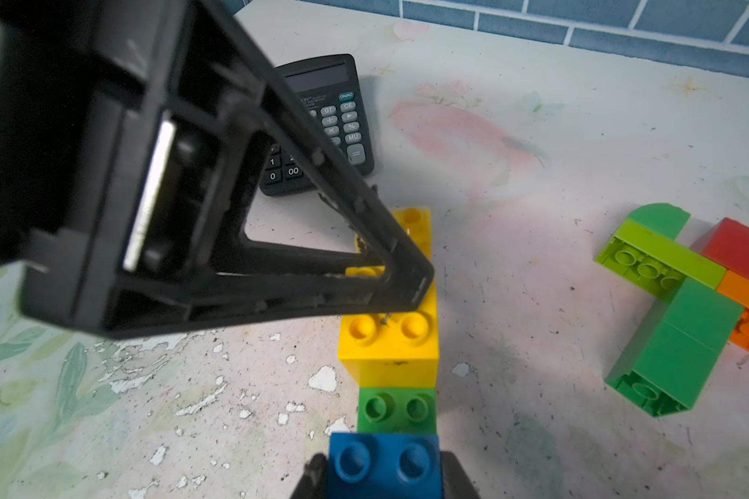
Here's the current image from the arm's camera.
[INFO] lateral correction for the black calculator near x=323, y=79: left
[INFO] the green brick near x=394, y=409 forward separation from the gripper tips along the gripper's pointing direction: 0.023 meters
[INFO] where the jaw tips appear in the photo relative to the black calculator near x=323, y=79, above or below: below
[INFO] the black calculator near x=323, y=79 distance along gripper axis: 0.356 meters
